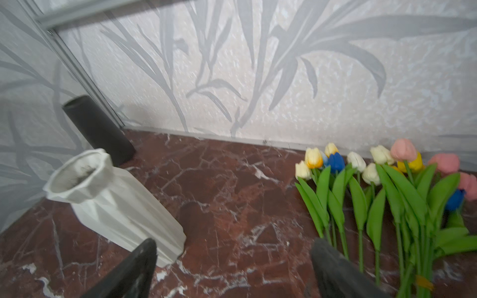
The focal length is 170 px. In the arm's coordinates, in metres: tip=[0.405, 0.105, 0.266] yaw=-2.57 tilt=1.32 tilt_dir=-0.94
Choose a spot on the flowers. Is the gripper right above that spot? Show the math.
Flowers: at (361, 196)
Where the gripper would land: below the picture
Gap right in the picture ≈ 0.213 m
Gap up in the picture ≈ 0.150 m
Picture right, in the arm's axes = (cos(yaw), sin(yaw)) = (cos(-2.57), sin(-2.57)) = (-0.841, -0.541)
Picture up, in the arm's axes = (-sin(yaw), cos(yaw)) = (0.541, -0.841)
Move = gap right * picture right + gap up * picture up = 0.213 * (-0.841, -0.541) + 0.150 * (0.541, -0.841) = (-0.098, -0.241) m
New position = tip + move = (0.405, 0.105) + (-0.098, -0.241) = (0.307, -0.136) m
Length of the move = sqrt((-0.098)^2 + (-0.241)^2) = 0.260 m
Lined up (within 0.02 m)? 0.260 >= 0.02, so no
